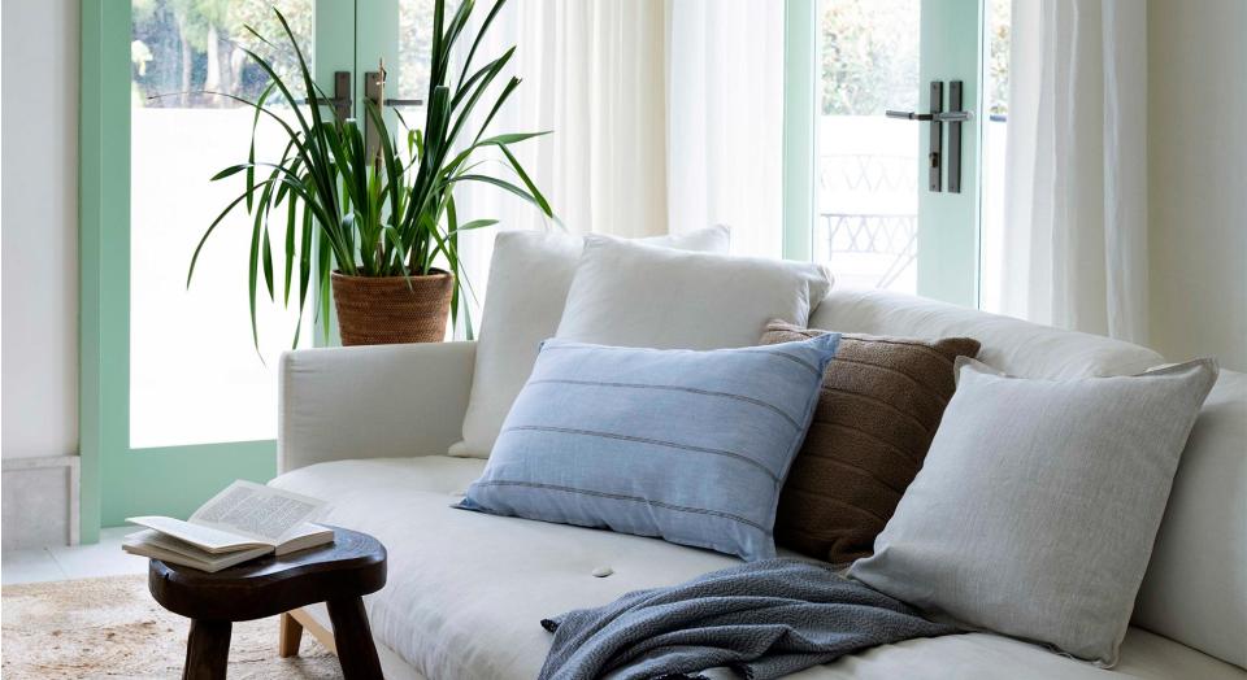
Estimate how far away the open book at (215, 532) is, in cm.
209.8
